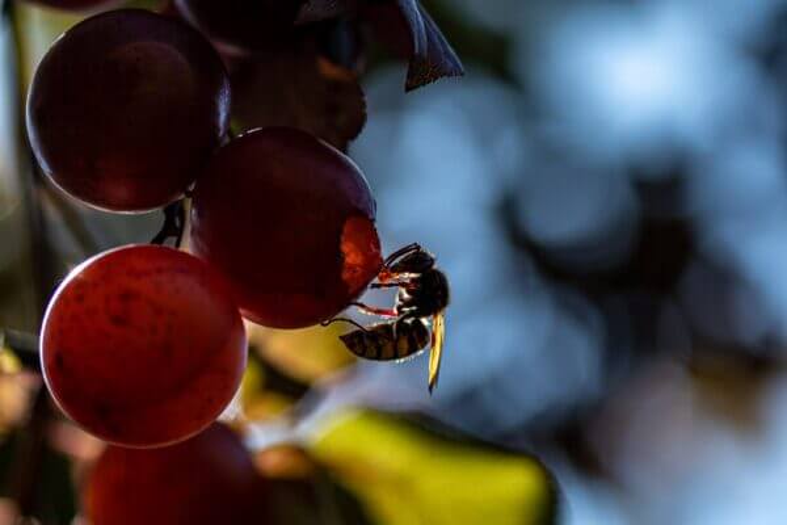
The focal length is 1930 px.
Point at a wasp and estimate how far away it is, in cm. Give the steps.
Pixel: (405, 311)
Endpoints: (391, 360), (424, 250)
Size in pixels = √((424 − 391)² + (360 − 250)²) = 115 px
Real size ≈ 1.2 cm
Depth = focal length × real size ÷ size in pixels = 1930 × 1.2 ÷ 115 = 20.1 cm
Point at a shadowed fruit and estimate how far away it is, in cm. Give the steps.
Pixel: (143, 345)
Endpoints: (41, 353), (243, 340)
Size in pixels = √((243 − 41)² + (353 − 340)²) = 202 px
Real size ≈ 1.8 cm
Depth = focal length × real size ÷ size in pixels = 1930 × 1.8 ÷ 202 = 17.2 cm
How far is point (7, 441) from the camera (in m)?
0.224
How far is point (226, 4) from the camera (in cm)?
18.4
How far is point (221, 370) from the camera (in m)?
0.169
